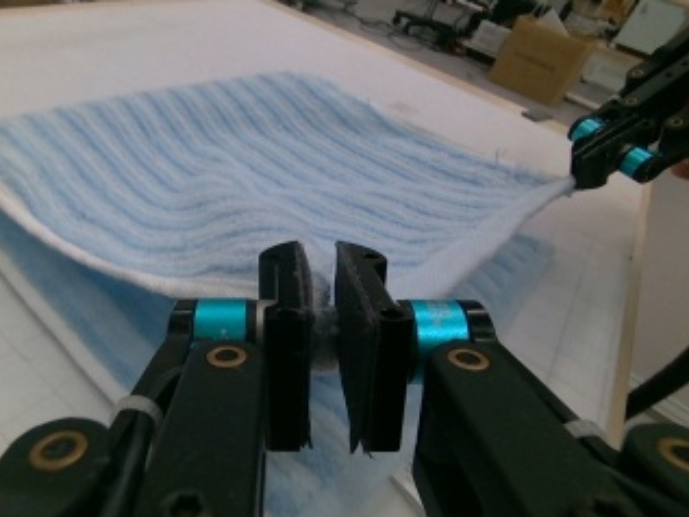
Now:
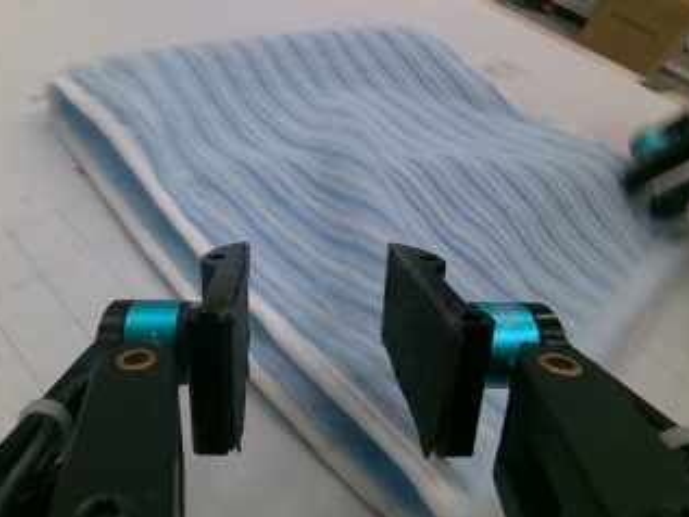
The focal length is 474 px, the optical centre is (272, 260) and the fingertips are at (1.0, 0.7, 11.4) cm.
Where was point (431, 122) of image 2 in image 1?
[308, 155]
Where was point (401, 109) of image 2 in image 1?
[279, 145]
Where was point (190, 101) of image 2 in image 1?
[66, 147]
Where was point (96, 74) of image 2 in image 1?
out of view
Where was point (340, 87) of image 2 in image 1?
[221, 127]
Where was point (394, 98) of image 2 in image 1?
[273, 135]
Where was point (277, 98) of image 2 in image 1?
[156, 142]
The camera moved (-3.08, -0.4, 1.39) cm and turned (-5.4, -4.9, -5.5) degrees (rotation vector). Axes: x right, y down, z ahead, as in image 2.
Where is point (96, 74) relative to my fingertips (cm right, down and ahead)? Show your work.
Same point in image 1: out of view, so can't triangulate
Depth ≈ 22.1 cm
Right of the camera = (x - centre x) · depth / focal length = (96 - 272) · 22.1 / 474 = -8.2 cm
Down from the camera = (y - centre y) · depth / focal length = (74 - 260) · 22.1 / 474 = -8.7 cm
Offset = (right, down, depth) - fingertips = (-8.2, -8.7, 22.1) - (1.0, 0.7, 11.4) = (-9.2, -9.4, 10.7) cm
If I closed now, would that point be between the fingertips? no
